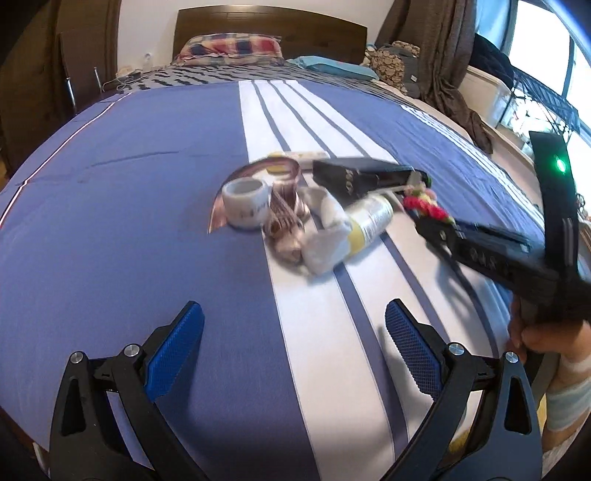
Q: What's the actual width across the white tape roll located at (245, 196)? Answer in a sentence.
A: In reality, the white tape roll located at (245, 196) is 3.2 centimeters wide.
Q: Find the distance between the plaid pillow located at (257, 52) and the white tape roll located at (245, 196). Answer in a sentence.
A: The distance of the plaid pillow located at (257, 52) from the white tape roll located at (245, 196) is about 136.4 centimeters.
